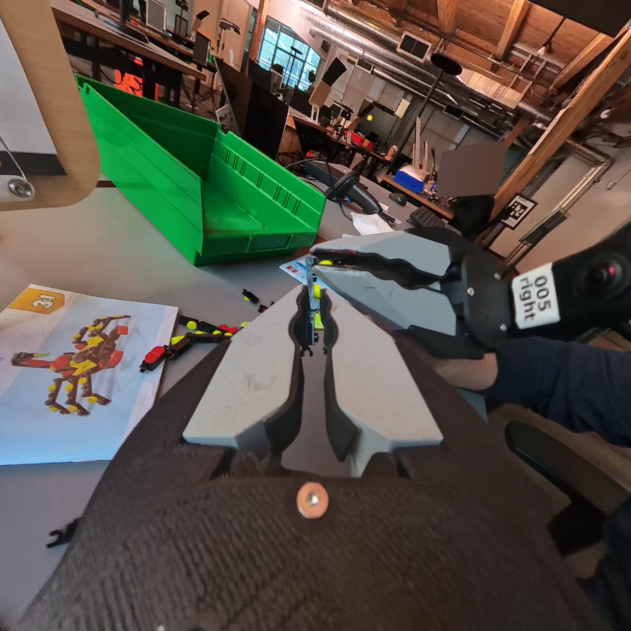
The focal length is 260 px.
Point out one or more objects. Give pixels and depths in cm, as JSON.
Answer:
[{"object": "green plastic bin", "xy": [191, 184], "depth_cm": 25.3}, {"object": "grey table", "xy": [102, 245], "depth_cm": 27.4}]

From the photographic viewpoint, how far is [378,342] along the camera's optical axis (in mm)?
94

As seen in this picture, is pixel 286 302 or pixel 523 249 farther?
pixel 523 249

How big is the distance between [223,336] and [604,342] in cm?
453.1

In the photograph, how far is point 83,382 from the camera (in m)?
0.170

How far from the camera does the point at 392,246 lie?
0.158 metres

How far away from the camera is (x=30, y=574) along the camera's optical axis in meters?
0.111

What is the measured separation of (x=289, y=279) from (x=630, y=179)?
616.9 centimetres

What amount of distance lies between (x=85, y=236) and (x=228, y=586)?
34.5cm

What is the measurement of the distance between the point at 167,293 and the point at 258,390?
231 mm

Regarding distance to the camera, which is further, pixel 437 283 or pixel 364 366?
pixel 437 283

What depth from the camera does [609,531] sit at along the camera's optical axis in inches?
10.96

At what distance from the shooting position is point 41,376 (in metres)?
0.163

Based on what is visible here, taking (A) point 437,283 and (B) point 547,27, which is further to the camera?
(B) point 547,27

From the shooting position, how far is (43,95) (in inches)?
7.77

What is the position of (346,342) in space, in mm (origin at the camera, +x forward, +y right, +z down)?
(94, 11, 10)

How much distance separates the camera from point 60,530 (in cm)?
11.9

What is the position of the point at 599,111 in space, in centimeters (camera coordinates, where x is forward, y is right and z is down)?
(402.4, 431.9, -310.0)
